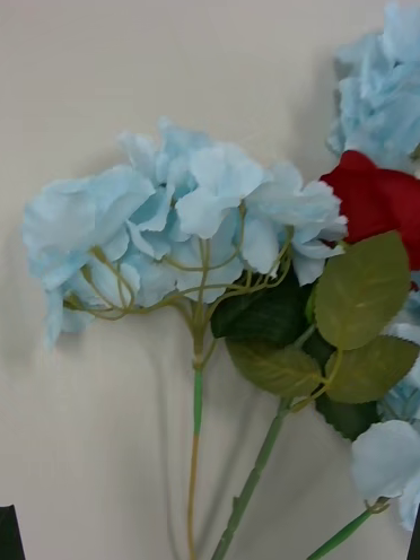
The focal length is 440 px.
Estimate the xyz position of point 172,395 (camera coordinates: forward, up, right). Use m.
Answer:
(0.239, -0.063, -0.020)

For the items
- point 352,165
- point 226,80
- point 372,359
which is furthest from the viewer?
point 226,80

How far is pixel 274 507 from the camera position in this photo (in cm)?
25.0

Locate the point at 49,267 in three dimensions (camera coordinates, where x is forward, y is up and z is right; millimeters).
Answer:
(212, 6, -77)

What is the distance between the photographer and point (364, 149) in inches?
10.35

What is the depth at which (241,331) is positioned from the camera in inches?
8.82

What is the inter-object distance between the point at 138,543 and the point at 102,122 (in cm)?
22.5

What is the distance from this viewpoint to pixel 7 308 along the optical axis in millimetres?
217

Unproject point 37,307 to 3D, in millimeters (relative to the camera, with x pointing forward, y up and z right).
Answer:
(222, -14, -86)

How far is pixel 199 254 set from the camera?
0.741 feet

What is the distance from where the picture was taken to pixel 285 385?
21.1cm

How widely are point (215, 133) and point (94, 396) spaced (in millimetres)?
166

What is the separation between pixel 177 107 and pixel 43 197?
101 mm

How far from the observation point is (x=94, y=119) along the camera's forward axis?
9.63 inches

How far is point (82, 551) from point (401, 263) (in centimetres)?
20.9

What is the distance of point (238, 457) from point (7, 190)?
0.620ft

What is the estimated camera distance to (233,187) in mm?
207

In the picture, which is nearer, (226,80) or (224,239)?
(224,239)

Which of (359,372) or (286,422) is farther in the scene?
(286,422)

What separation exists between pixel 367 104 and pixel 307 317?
0.133 meters

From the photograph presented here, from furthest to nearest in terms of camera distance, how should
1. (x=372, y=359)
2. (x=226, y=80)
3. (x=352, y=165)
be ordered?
(x=226, y=80), (x=352, y=165), (x=372, y=359)

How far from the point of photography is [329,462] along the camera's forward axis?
265 millimetres

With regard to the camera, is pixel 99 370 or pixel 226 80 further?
pixel 226 80
